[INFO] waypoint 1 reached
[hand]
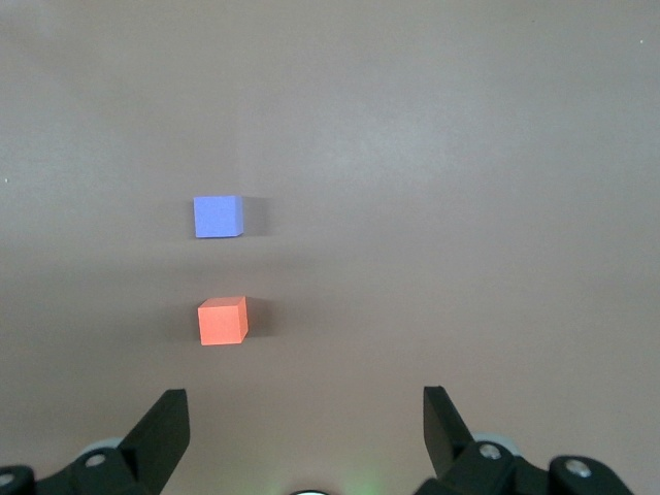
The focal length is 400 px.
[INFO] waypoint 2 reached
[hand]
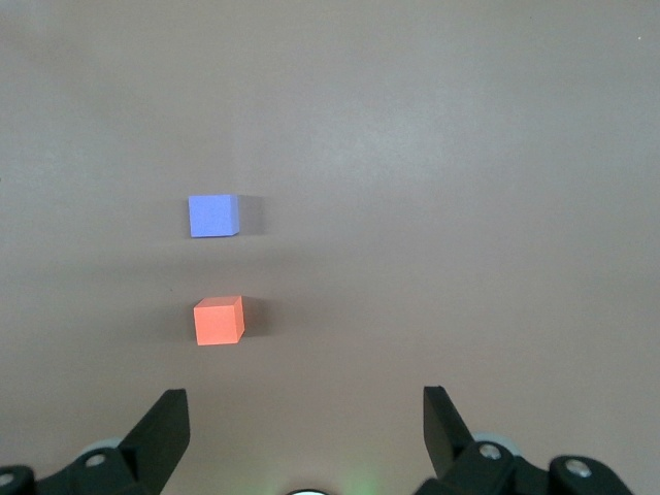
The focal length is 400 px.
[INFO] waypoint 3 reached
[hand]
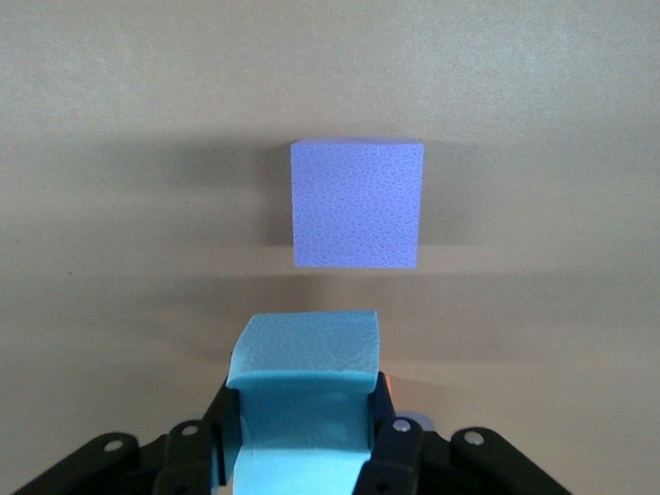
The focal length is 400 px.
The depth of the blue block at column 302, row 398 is 14.1 cm.
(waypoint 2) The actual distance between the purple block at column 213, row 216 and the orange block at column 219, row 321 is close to 16.0 cm.
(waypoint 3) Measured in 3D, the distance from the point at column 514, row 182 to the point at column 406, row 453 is 18.3 cm.
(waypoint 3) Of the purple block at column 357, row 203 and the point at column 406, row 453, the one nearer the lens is the point at column 406, row 453.
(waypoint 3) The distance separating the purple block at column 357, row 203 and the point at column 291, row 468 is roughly 11.2 cm.
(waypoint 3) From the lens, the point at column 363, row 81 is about 22.3 cm away.
